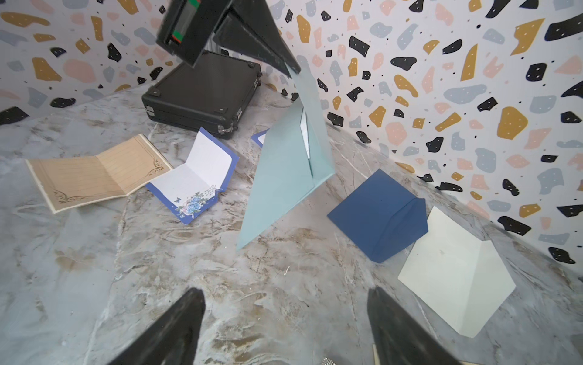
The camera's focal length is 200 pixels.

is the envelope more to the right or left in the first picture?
right
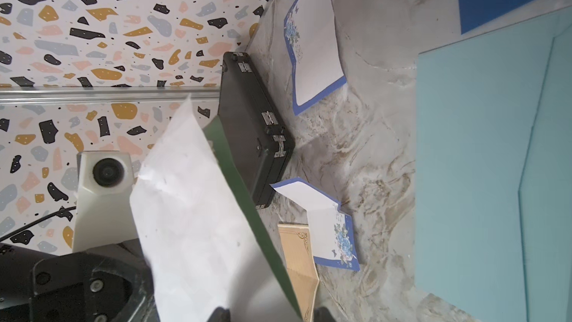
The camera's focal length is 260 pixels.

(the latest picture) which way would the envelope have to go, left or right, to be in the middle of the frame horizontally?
left
